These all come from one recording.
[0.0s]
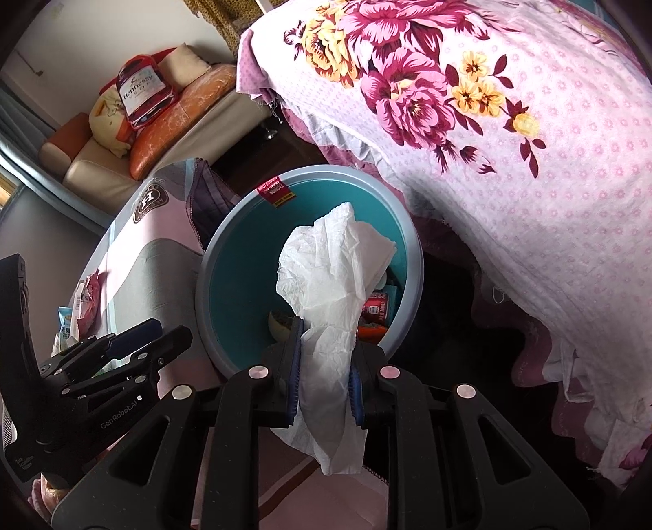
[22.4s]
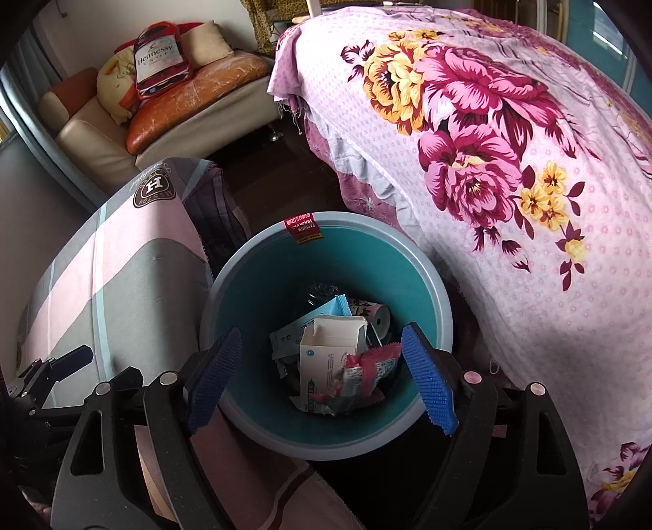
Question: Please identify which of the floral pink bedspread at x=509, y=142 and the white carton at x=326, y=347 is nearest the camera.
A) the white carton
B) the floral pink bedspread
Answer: B) the floral pink bedspread

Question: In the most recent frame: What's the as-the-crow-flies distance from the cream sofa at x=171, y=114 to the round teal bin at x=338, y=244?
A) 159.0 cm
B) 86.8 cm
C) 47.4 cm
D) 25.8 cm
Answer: B) 86.8 cm

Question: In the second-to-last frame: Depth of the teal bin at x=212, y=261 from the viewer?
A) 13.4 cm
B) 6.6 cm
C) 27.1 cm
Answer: C) 27.1 cm

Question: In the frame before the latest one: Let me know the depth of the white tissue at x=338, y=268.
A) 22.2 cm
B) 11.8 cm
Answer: B) 11.8 cm

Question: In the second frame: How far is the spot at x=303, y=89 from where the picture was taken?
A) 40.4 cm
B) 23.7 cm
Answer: A) 40.4 cm

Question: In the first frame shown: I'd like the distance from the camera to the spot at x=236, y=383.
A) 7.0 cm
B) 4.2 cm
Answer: A) 7.0 cm

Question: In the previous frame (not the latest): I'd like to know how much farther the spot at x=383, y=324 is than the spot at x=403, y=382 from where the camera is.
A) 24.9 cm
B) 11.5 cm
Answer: A) 24.9 cm

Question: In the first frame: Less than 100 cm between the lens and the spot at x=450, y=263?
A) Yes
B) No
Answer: A) Yes

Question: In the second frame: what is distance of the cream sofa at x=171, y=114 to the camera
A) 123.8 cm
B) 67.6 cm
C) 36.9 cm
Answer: B) 67.6 cm

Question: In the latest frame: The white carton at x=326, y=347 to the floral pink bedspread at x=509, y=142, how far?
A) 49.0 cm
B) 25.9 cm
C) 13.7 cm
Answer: B) 25.9 cm

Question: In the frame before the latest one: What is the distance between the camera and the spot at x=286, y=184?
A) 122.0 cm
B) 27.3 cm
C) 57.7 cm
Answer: B) 27.3 cm

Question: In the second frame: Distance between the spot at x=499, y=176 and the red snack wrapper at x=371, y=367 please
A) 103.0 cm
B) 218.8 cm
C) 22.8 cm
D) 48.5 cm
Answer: C) 22.8 cm

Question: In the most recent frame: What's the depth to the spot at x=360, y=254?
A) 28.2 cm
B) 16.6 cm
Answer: A) 28.2 cm

